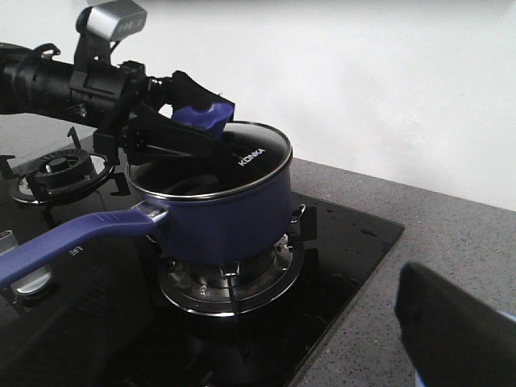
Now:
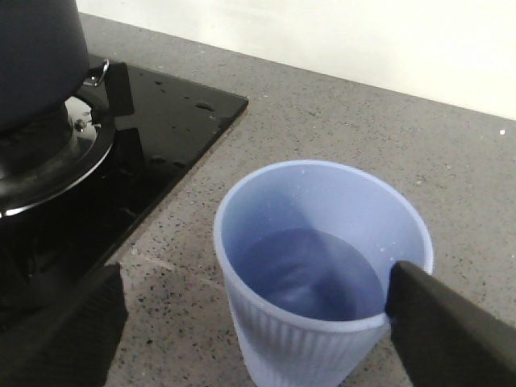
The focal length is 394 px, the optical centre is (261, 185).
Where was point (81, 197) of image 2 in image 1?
[286, 304]
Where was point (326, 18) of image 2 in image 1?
[471, 158]
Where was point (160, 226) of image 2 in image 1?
[344, 332]
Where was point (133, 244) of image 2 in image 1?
[326, 345]
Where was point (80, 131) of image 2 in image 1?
[280, 251]
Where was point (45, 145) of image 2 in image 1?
[263, 264]
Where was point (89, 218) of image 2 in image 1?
[294, 321]
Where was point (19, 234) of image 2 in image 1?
[251, 328]
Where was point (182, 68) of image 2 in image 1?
[345, 196]
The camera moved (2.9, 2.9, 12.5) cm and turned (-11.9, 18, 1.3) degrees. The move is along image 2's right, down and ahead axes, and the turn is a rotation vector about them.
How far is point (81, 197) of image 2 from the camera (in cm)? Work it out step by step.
In image 1: (286, 304)
Lens distortion: small
Corrected for the turn = (286, 304) rotated by (11.9, -18, -1.3) degrees = (163, 221)
Disparity in x = 163 - 81 = 82 px
Pixels from centre = 163 - 261 = -98 px
Depth = (focal length * move right - pixels from centre * move ahead) / disparity = (394 * 2.9 - (-98) * 12.5) / 82 = (1142.6 - (-1225)) / 82 = 2367.6 / 82 = 28.9 cm
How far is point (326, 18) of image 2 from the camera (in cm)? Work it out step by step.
In image 1: (471, 158)
Lens distortion: small
Corrected for the turn = (471, 158) rotated by (11.9, -18, -1.3) degrees = (334, 77)
Disparity in y = 77 - 18 = 59 px
Pixels from centre = 77 - 185 = -108 px
Depth = (focal length * move down - pixels from centre * move ahead) / disparity = (394 * 2.9 - (-108) * 12.5) / 59 = (1142.6 - (-1350)) / 59 = 2492.6 / 59 = 42.2 cm
